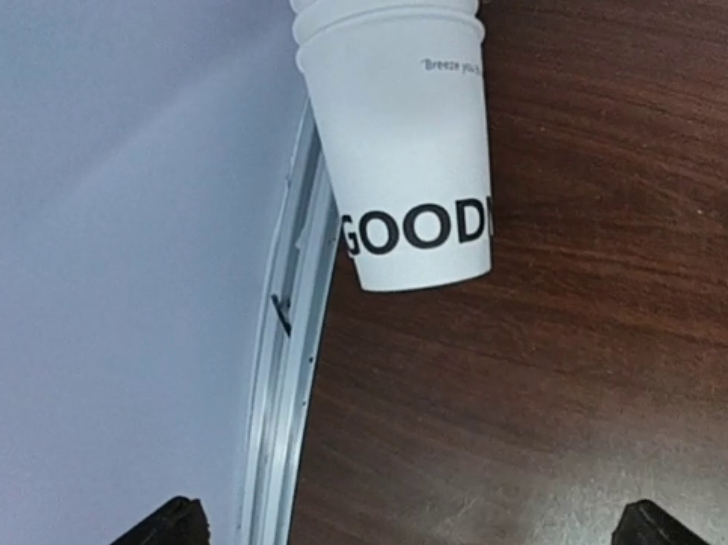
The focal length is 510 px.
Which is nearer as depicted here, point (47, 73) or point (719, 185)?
point (47, 73)

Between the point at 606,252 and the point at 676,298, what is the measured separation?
43 millimetres

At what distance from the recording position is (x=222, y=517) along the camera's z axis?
1.135ft

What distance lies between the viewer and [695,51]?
203mm

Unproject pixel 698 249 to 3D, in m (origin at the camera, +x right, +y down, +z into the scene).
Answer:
(0.163, -0.012, 0.210)

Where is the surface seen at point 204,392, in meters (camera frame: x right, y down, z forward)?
(-0.101, 0.075, 0.303)

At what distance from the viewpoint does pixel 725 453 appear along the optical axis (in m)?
0.206

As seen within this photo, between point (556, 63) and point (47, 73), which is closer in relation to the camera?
point (47, 73)

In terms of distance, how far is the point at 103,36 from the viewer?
17.4 cm

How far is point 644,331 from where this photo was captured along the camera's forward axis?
0.731 feet

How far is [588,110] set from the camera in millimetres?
228

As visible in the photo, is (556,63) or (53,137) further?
(556,63)

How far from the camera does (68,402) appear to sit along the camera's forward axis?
20.7 centimetres

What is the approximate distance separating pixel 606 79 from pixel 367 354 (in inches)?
7.72

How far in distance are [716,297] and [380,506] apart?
222 mm

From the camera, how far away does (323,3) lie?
18.6cm

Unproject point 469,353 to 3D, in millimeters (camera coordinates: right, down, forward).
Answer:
(55, 42, 258)

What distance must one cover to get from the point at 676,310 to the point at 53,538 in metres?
0.337

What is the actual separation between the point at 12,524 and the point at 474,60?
11.64 inches

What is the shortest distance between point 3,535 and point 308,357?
19.7 cm

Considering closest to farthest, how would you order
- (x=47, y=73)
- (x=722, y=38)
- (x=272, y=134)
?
(x=47, y=73)
(x=722, y=38)
(x=272, y=134)

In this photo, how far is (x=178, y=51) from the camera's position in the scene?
21.4cm

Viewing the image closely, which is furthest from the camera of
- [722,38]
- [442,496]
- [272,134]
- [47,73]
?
[272,134]
